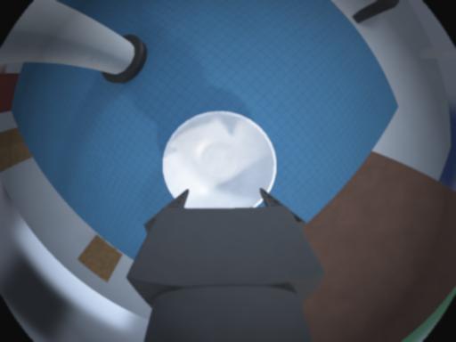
how far is the point at (305, 119) off the gripper line vertically in the hand cam
Answer in m. Number only. Positive means up.

0.082

In the gripper's frame, what's the up/down move from the current aim to the bowl located at (219, 161) in m? Number only. Count up as positive.

0.009

How far laterally do the gripper fingers have to travel to be aligned with the point at (87, 181) in m? Number only. Use signs: + is right.

-0.309

how much do we shift the wrist sideways to center the fingers on the bowl located at (219, 161)
Answer in m. Number only. Use signs: + is right.

-0.007

Is 0.04 m more than the distance from the fingertips to the point at (193, 170)? True or false?

false

Which way is the point at (305, 119), left or right of the gripper jaws?

right

Is the bowl located at (219, 161) still farther away than 0.034 m along the line the tool tip is pointing? True or false?

true

